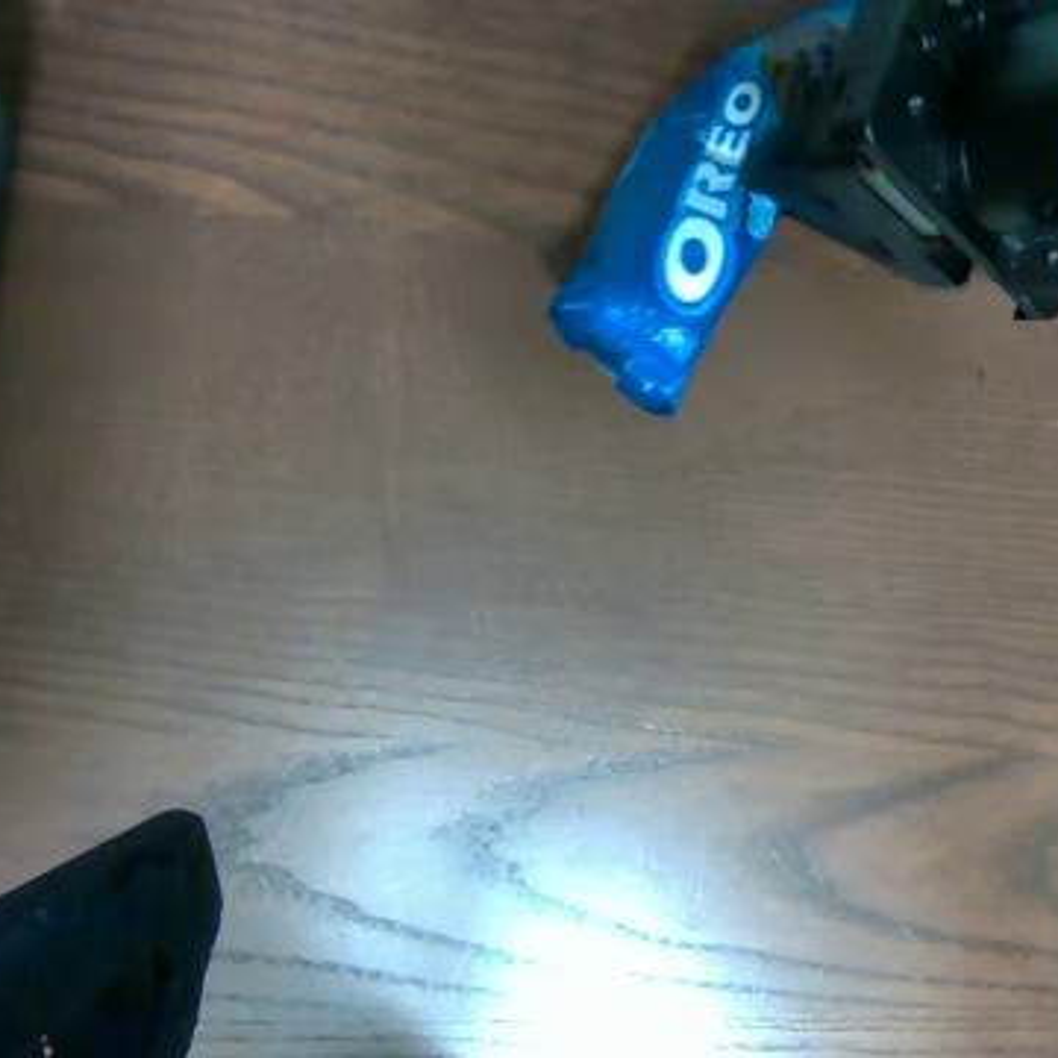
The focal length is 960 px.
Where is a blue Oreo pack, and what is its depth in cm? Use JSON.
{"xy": [680, 236], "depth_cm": 30.8}
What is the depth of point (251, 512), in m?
0.333
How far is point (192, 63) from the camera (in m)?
0.330
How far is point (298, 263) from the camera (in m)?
0.335
